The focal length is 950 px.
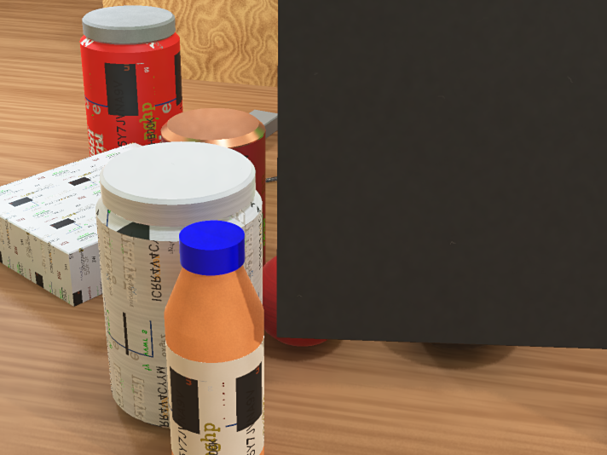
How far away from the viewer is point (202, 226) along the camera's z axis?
17.46 inches

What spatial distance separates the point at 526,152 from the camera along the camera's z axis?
0.39 meters

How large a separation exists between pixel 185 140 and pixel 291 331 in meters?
0.19

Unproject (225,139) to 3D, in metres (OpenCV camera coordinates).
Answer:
(-0.047, -0.053, 0.576)

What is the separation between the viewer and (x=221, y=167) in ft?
1.62

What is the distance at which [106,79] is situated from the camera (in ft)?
2.58

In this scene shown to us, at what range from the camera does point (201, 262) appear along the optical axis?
426 mm

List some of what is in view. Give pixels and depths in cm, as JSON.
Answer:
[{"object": "bottle", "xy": [215, 357], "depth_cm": 43.8}, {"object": "jar", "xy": [130, 75], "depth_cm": 78.3}]

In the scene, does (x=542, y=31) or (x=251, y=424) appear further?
(x=251, y=424)

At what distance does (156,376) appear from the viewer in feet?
1.64

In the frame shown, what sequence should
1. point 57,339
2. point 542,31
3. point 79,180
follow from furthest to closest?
1. point 79,180
2. point 57,339
3. point 542,31

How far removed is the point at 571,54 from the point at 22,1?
117.9 cm

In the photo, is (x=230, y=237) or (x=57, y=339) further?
(x=57, y=339)

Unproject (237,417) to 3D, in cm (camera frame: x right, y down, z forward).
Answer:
(-3.2, 9.1, 45.6)

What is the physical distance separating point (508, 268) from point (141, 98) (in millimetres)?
457

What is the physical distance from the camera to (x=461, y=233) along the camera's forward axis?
409mm

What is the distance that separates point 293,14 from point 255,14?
0.67 metres

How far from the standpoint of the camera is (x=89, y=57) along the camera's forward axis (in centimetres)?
78.8
